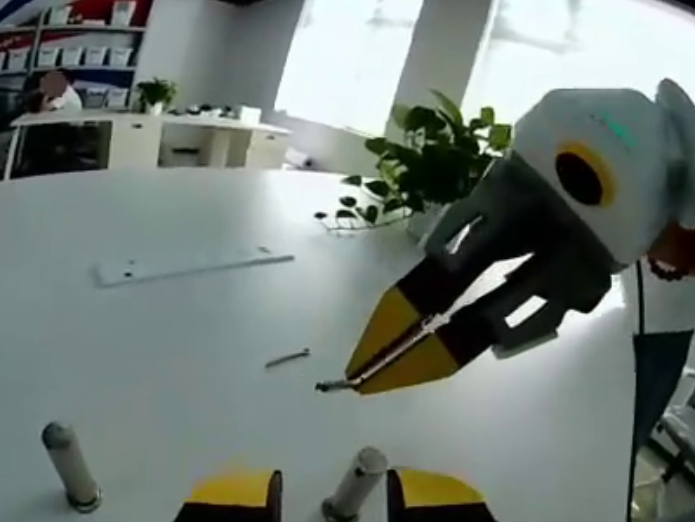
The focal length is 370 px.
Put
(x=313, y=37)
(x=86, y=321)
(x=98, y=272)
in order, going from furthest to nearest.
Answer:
(x=313, y=37)
(x=98, y=272)
(x=86, y=321)

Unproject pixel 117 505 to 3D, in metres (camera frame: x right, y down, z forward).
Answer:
(-0.141, 0.145, 0.155)

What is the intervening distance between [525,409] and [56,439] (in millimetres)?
444

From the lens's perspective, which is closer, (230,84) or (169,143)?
(169,143)

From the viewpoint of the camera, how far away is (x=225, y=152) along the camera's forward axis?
141.21 inches

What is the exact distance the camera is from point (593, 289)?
0.468 feet

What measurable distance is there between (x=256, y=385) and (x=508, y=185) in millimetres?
252

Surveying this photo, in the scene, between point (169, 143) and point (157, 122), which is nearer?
point (157, 122)

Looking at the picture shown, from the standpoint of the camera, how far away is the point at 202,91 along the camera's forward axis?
494.2 centimetres

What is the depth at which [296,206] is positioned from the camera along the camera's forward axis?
859 millimetres

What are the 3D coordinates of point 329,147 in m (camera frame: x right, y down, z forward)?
(-0.174, -1.168, 3.644)

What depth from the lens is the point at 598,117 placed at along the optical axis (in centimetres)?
9.7

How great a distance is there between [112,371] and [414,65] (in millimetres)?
3150

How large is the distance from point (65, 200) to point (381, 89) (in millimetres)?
3137

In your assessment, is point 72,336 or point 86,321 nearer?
point 72,336

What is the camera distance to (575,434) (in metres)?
0.350

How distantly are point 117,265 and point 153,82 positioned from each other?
3171 millimetres

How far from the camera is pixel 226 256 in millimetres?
512

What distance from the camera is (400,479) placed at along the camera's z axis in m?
0.091

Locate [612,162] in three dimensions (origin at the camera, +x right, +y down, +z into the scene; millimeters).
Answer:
(89, -36, 98)

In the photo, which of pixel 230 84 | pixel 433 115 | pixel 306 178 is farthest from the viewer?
pixel 230 84

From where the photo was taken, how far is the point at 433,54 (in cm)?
262.4

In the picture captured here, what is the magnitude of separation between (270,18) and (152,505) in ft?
17.922
